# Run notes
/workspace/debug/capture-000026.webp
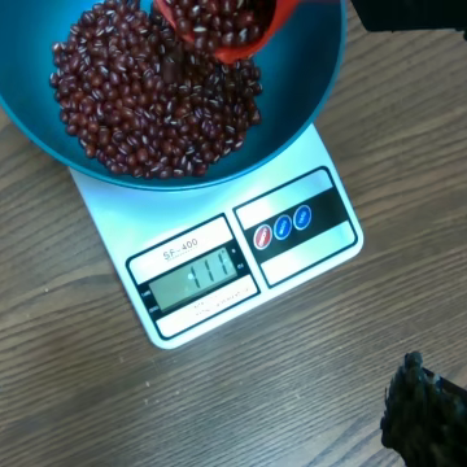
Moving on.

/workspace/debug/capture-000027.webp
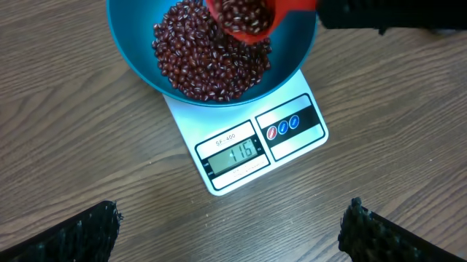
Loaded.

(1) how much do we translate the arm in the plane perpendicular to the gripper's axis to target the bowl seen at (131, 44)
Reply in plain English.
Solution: I'd say 8.6 cm left and 5.1 cm up.
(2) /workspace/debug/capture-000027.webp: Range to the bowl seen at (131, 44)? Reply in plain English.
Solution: Roughly 19.9 cm from the viewpoint.
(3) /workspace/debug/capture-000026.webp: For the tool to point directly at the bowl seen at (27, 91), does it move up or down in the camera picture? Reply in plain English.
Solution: That's a move up.
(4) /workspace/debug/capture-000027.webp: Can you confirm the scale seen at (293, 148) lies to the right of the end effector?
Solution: Yes
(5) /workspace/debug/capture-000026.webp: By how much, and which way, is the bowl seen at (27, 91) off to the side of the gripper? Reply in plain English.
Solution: For the bowl seen at (27, 91): 8.5 cm left.
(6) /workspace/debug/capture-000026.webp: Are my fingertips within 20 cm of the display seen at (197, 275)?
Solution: Yes
